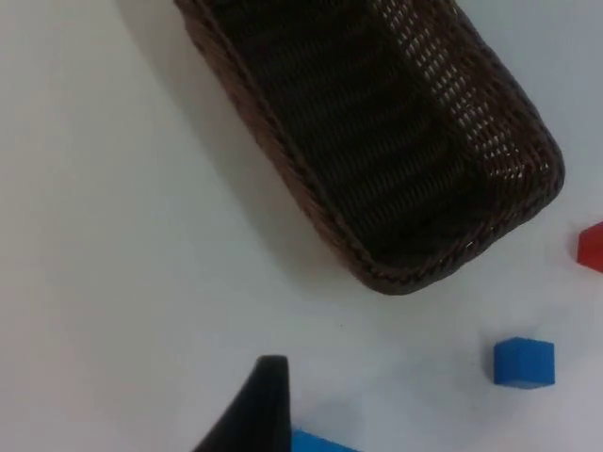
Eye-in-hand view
[request] Find the depth of the small blue cube at (525,362). Give it in centimeters. Tell me briefly.
[reply] 38.8 cm or so.
[request] How far from the camera would you say point (283,370) is? Give it in centimeters. Tell me briefly.
[reply] Point (283,370) sits about 13.9 cm away.
[request] Taking depth into account, what's the distance between the small blue cube at (525,362) and point (588,361)? Give it in centimeters. Tell me briefly.
[reply] Roughly 8.1 cm in a straight line.
[request] quick check: point (57,90) or the basket at (405,275) closer to cam? Tell me briefly.
[reply] The basket at (405,275) is closest.
